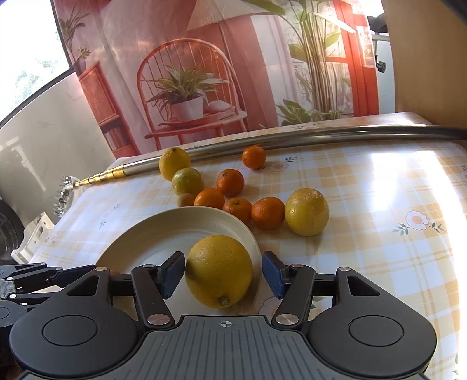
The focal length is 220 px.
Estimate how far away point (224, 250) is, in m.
0.126
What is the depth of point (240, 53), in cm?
60.7
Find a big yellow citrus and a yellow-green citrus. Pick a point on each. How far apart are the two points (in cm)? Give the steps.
Big yellow citrus: pixel (219, 270), depth ≈ 11.9 cm
Yellow-green citrus: pixel (307, 212), depth ≈ 19.0 cm
Difference across the image ≈ 8.4 cm
Depth difference = 19.0 − 11.9 = 7.1 cm
Distance = √(difference across the image² + depth difference²) = √(8.4² + 7.1²) = 11.0 cm
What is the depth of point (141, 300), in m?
0.067
